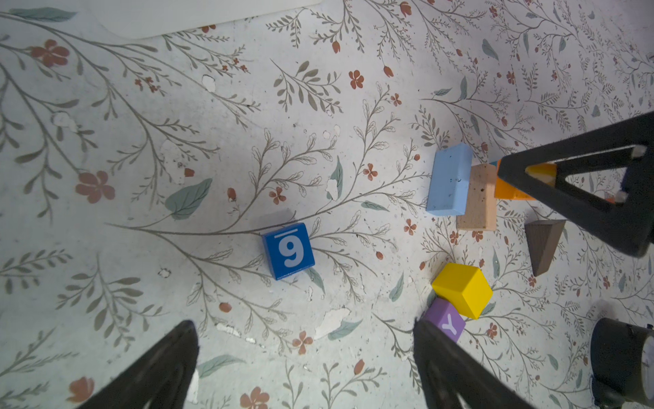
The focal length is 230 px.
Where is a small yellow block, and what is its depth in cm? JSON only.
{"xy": [460, 284], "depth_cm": 19.8}
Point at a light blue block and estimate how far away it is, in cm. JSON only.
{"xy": [453, 161], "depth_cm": 21.3}
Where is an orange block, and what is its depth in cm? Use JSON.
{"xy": [543, 171], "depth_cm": 18.0}
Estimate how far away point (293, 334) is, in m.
0.169
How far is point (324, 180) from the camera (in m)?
0.188
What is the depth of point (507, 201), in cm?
27.0
